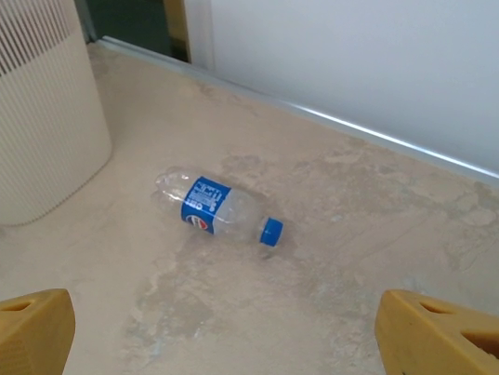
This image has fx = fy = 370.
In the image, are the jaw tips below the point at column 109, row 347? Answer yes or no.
No
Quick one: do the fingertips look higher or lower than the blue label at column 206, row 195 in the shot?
Lower
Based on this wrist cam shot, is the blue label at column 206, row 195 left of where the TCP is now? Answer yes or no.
Yes
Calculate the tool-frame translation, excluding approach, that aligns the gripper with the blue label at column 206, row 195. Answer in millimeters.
Left 22 mm, down 139 mm
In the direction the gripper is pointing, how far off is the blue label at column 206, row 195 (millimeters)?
297 mm
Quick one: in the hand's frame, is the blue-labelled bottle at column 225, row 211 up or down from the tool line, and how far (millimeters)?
Down 152 mm
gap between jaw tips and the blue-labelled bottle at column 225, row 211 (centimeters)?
32.3 cm
